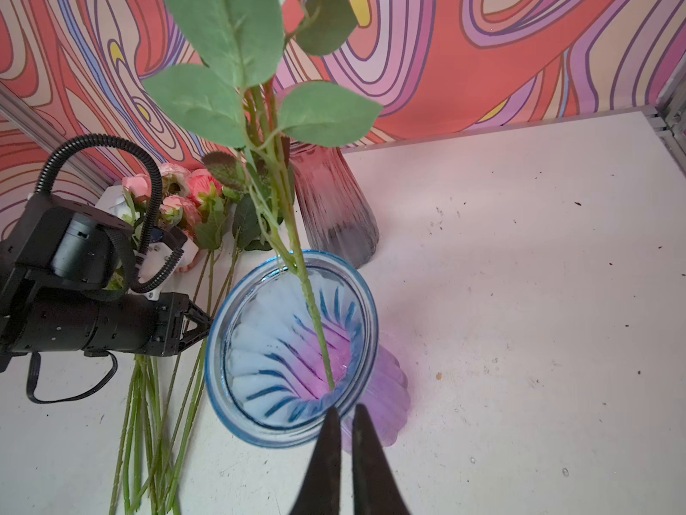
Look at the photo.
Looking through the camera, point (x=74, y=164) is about 70.8 cm away.
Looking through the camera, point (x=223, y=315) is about 17.4 cm away.
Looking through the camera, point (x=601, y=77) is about 44.4 cm away.
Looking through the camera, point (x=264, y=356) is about 18.6 cm away.
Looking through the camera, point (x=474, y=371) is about 32.1 cm away.
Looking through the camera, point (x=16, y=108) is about 60.5 cm away.
